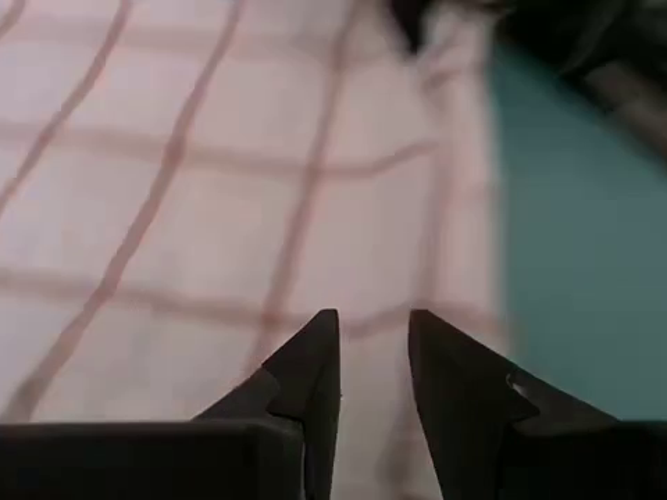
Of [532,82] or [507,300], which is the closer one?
[507,300]

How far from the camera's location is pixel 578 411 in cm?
6.1

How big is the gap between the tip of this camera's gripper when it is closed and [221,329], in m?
0.066

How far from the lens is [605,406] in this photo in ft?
0.478

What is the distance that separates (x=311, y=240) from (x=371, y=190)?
0.112ft

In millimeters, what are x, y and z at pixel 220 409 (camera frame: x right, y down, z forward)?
(-16, 22, 63)

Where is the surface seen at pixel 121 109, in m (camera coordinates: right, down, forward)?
(-0.097, -0.065, 0.206)

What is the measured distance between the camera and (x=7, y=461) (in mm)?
36

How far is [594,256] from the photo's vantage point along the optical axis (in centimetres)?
17.8

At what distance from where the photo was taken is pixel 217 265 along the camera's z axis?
167mm

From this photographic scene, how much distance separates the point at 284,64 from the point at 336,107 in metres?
0.038

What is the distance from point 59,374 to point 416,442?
117 millimetres

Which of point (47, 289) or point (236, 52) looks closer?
point (47, 289)

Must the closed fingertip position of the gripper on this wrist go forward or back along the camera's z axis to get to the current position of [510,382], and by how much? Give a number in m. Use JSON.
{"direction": "back", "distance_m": 0.041}

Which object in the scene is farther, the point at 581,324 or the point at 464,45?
the point at 464,45

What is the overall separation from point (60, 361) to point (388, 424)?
0.109m

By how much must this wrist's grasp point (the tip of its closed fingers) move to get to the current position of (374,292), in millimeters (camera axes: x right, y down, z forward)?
(5, -5, 53)

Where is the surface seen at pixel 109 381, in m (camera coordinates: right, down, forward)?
(-0.073, 0.042, 0.144)

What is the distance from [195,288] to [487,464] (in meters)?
0.123

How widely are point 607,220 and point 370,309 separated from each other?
0.111m

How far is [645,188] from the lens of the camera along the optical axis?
0.197 meters

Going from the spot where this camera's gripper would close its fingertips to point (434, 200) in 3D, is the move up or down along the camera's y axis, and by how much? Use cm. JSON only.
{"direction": "up", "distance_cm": 4.0}

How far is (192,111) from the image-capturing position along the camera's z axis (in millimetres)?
205

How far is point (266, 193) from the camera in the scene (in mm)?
183

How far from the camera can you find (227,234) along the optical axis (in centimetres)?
17.4
